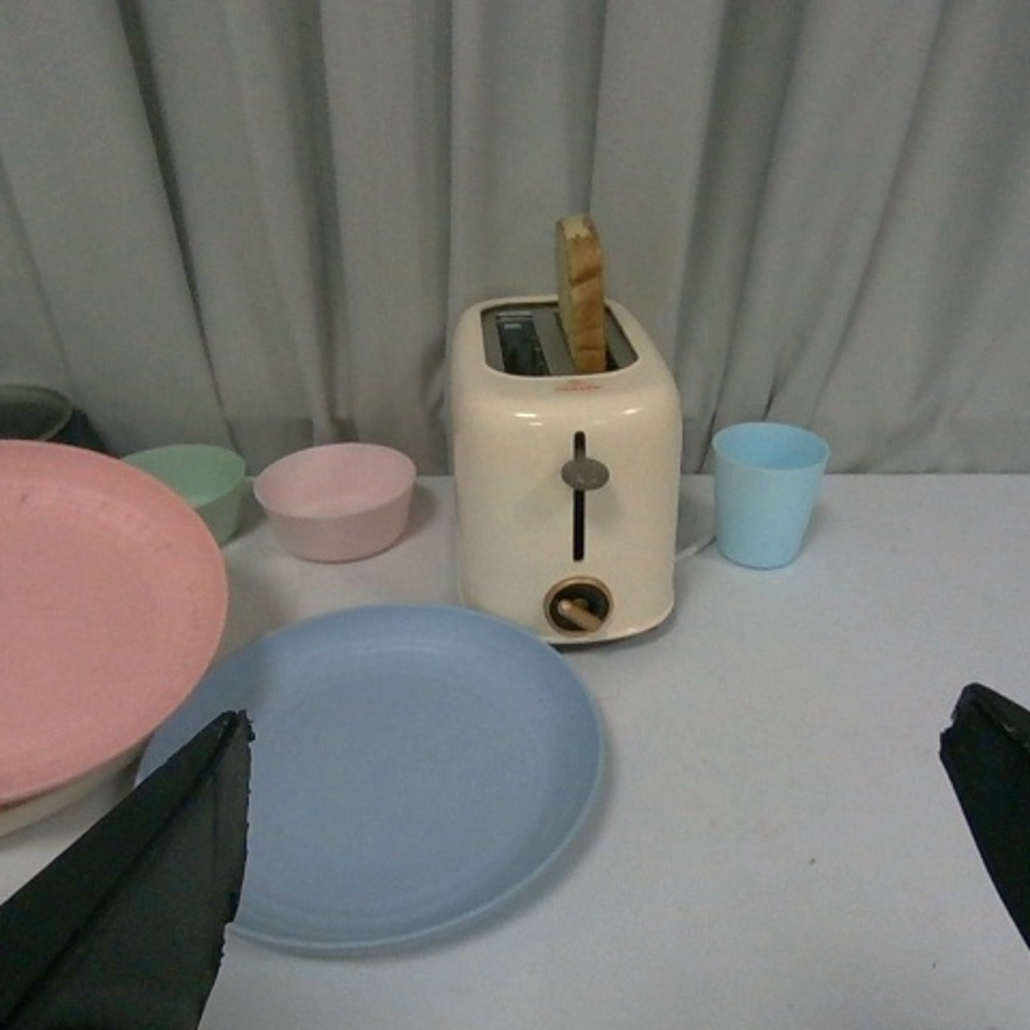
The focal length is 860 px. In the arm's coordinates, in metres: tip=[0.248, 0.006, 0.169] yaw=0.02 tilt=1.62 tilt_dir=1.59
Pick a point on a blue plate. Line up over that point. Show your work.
Blue plate: at (430, 745)
Spot straight below the gripper: below the image
Error right in the image ≈ -0.050 m
Error up in the image ≈ 0.265 m
Image right, in the arm's axes = (cos(yaw), sin(yaw)) = (cos(0.02), sin(0.02)) = (1.000, 0.020)
Image up, in the arm's axes = (-sin(yaw), cos(yaw)) = (-0.020, 1.000)
Move = error right × image right + error up × image up = -0.050 × (1.000, 0.020) + 0.265 × (-0.020, 1.000) = (-0.055, 0.264) m
Goal = tip + move = (0.248, 0.006) + (-0.055, 0.264) = (0.193, 0.270) m
Length of the move = √((-0.055)² + 0.264²) = 0.270 m
Already lined up (within 0.02 m)? 0.270 ≥ 0.02, so no
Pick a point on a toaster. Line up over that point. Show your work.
Toaster: at (563, 451)
Spot straight below the gripper: below the image
Error right in the image ≈ 0.024 m
Error up in the image ≈ 0.336 m
Image right, in the arm's axes = (cos(yaw), sin(yaw)) = (cos(0.02), sin(0.02)) = (1.000, 0.020)
Image up, in the arm's axes = (-sin(yaw), cos(yaw)) = (-0.020, 1.000)
Move = error right × image right + error up × image up = 0.024 × (1.000, 0.020) + 0.336 × (-0.020, 1.000) = (0.017, 0.336) m
Goal = tip + move = (0.248, 0.006) + (0.017, 0.336) = (0.265, 0.342) m
Length of the move = √(0.017² + 0.336²) = 0.336 m
Already lined up (within 0.02 m)? 0.336 ≥ 0.02, so no
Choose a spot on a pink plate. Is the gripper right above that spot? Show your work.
Pink plate: at (18, 599)
Spot straight below the gripper: below the image
Error right in the image ≈ -0.269 m
Error up in the image ≈ 0.305 m
Image right, in the arm's axes = (cos(yaw), sin(yaw)) = (cos(0.02), sin(0.02)) = (1.000, 0.020)
Image up, in the arm's axes = (-sin(yaw), cos(yaw)) = (-0.020, 1.000)
Move = error right × image right + error up × image up = -0.269 × (1.000, 0.020) + 0.305 × (-0.020, 1.000) = (-0.275, 0.300) m
Goal = tip + move = (0.248, 0.006) + (-0.275, 0.300) = (-0.027, 0.306) m
Length of the move = √((-0.275)² + 0.300²) = 0.407 m
Lined up (within 0.02 m)? 0.407 ≥ 0.02, so no
